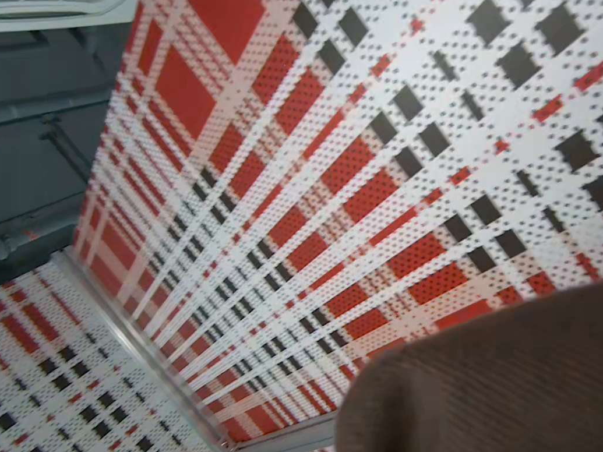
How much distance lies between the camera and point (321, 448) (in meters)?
0.59

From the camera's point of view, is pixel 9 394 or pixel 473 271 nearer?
pixel 473 271

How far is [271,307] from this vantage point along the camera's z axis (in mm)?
536

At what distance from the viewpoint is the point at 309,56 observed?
33.7cm

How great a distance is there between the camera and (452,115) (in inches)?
10.89

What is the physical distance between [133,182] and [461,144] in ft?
1.57

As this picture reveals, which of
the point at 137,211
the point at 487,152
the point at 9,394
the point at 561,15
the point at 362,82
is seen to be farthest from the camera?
the point at 9,394

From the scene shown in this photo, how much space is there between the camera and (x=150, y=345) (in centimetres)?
83.0

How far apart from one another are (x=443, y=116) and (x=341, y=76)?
92mm

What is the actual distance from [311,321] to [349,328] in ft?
0.19

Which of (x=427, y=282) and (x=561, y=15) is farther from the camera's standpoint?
(x=427, y=282)

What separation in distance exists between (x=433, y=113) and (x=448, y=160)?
36 mm

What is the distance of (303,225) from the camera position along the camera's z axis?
0.43 m

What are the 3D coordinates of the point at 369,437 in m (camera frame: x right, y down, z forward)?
(0.012, 0.035, 0.067)

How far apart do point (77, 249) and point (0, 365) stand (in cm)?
20.6

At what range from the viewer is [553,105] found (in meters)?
0.23

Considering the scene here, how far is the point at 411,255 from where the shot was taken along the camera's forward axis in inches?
14.08

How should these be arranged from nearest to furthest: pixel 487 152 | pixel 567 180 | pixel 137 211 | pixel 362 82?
pixel 567 180 → pixel 487 152 → pixel 362 82 → pixel 137 211

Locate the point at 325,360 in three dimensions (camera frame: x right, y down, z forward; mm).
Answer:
(36, 164, 514)

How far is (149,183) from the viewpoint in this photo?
588mm

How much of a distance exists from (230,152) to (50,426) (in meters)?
0.58

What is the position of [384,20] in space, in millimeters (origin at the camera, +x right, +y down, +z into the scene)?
(62, -139, 282)
